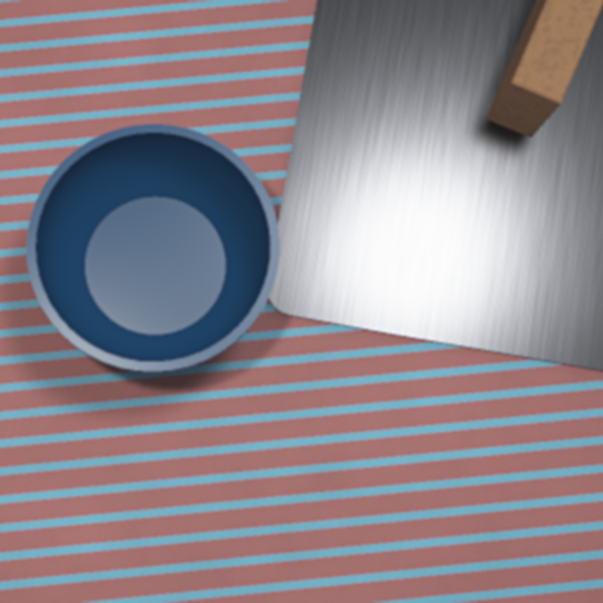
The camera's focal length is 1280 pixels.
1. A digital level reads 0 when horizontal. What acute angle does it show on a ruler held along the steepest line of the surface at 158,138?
About 81 deg
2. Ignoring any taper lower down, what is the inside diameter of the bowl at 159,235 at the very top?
About 0.086 meters
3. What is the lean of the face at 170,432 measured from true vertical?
About 90 deg
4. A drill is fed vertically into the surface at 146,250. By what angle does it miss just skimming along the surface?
About 90 deg
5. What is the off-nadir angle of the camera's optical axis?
About 12 deg
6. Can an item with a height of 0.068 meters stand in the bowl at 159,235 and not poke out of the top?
Nope
